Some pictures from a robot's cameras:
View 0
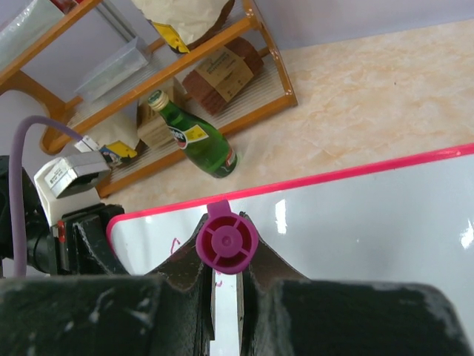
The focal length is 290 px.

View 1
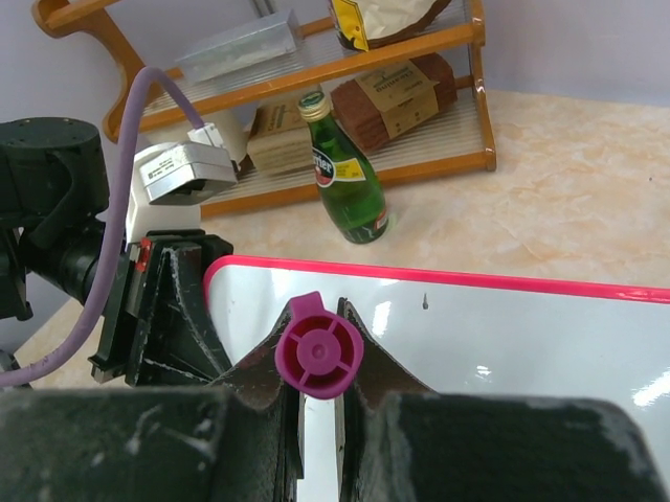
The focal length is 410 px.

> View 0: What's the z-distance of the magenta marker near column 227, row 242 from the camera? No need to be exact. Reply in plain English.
Estimated at 78mm.
